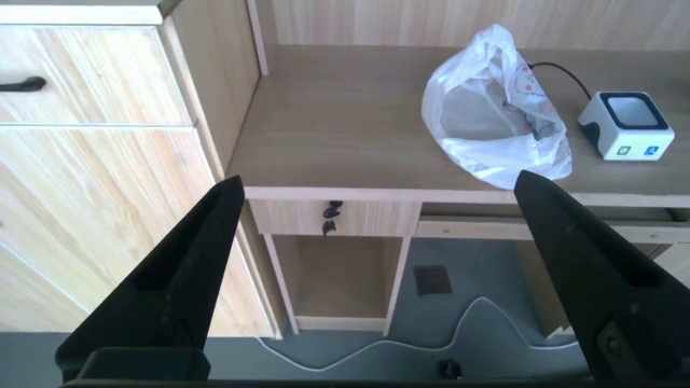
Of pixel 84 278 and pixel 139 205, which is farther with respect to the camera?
pixel 84 278

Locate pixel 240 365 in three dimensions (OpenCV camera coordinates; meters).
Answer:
(-0.293, 0.461, 1.002)

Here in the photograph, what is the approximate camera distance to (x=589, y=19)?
774mm

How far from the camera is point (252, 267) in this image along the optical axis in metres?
0.74

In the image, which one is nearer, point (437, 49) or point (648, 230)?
point (648, 230)

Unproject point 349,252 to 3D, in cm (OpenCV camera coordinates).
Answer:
(1.6, 15.6, 110.5)

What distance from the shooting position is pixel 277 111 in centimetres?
66.5

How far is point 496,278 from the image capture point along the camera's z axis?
1.18 metres

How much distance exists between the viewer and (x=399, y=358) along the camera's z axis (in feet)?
3.37

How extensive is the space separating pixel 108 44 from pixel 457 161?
46.8 centimetres

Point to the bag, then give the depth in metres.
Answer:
[491, 108], 0.674 metres

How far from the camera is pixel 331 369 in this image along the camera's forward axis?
100.6 cm

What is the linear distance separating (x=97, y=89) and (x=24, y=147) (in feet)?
0.56

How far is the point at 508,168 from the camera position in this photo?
513 mm

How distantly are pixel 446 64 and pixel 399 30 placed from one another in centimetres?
20.2

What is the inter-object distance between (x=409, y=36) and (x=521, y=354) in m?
0.94

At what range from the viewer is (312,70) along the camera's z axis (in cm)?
75.3

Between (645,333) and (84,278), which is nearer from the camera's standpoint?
(645,333)
